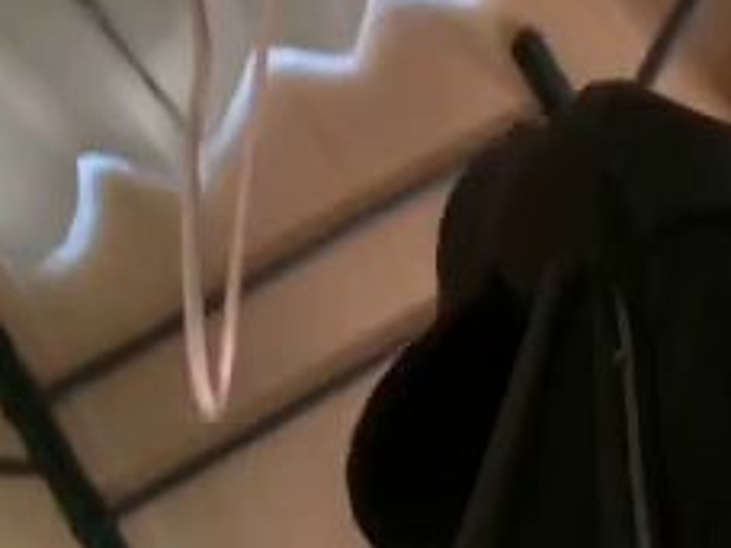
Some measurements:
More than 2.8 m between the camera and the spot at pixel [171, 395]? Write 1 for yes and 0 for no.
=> 0
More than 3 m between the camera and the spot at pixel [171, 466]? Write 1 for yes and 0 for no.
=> 0
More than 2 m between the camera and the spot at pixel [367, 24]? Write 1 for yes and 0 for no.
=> 0
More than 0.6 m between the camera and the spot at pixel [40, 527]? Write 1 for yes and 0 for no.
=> 1
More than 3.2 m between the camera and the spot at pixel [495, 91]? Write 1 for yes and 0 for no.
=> 0
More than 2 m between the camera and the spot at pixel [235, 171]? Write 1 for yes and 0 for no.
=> 0
